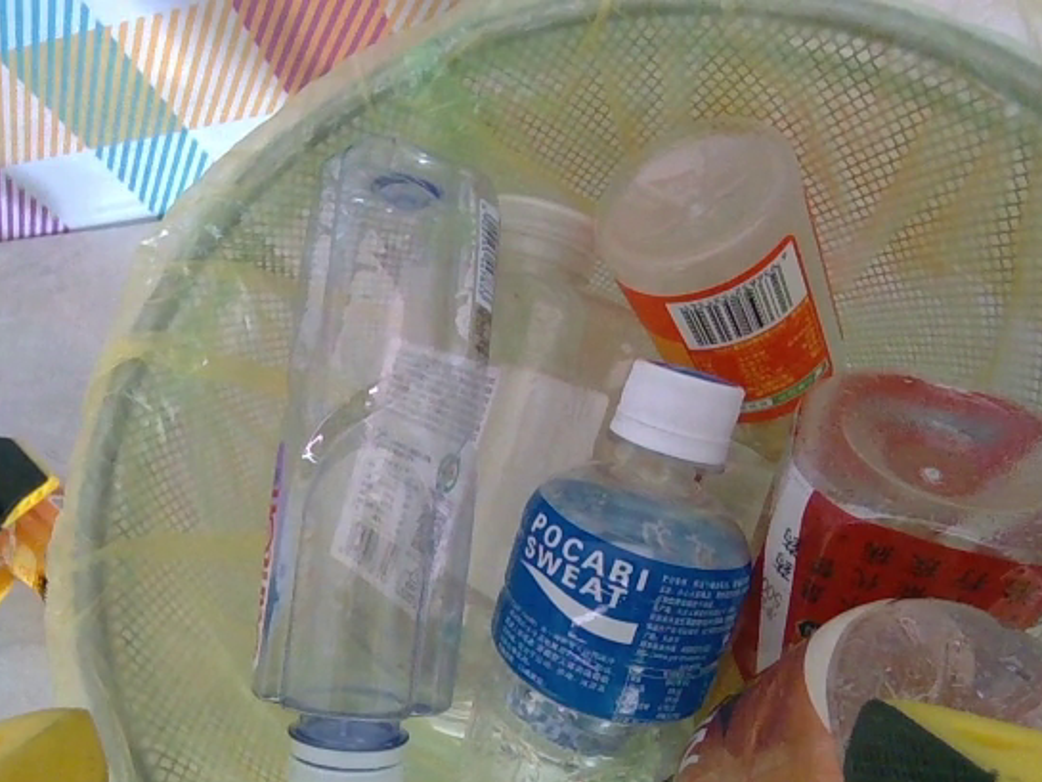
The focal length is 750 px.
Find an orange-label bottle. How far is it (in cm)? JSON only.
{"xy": [719, 249], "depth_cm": 20.6}
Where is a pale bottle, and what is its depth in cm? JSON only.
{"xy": [798, 756], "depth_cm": 13.5}
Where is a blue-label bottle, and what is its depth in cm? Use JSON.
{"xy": [618, 603], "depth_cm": 18.6}
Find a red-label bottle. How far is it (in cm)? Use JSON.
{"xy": [922, 498], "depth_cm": 16.7}
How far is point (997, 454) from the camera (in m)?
0.174
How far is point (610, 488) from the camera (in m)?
0.198
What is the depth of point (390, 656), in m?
0.201
